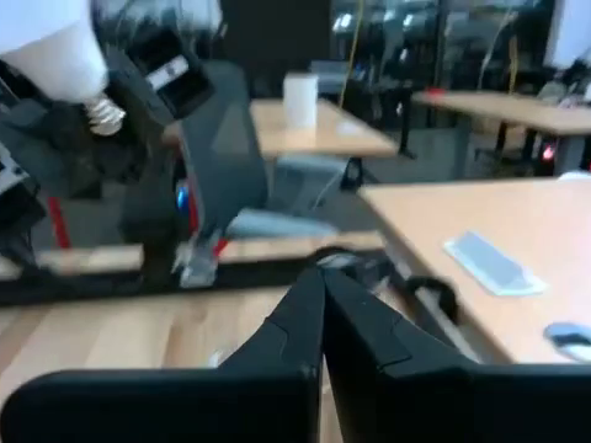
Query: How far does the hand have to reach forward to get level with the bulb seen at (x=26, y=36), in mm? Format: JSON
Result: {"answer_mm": 78}
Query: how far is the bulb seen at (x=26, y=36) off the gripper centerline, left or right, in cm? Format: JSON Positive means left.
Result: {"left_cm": 11.8}
